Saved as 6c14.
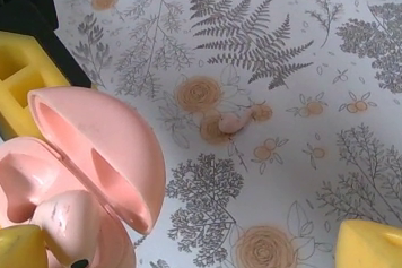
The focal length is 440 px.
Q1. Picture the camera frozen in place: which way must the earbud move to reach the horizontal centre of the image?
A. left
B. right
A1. B

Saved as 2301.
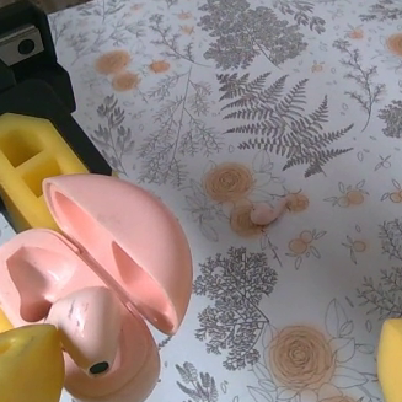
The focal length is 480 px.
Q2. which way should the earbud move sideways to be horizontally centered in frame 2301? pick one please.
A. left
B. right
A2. B

